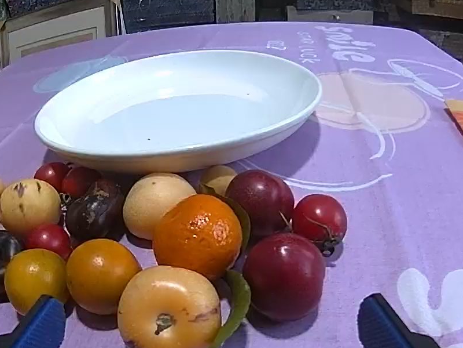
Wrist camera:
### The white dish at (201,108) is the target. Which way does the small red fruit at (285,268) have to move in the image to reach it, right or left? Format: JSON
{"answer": "left"}

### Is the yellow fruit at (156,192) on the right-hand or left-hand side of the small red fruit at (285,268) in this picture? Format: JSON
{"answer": "left"}

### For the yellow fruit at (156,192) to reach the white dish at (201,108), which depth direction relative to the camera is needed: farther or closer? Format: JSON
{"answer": "farther"}

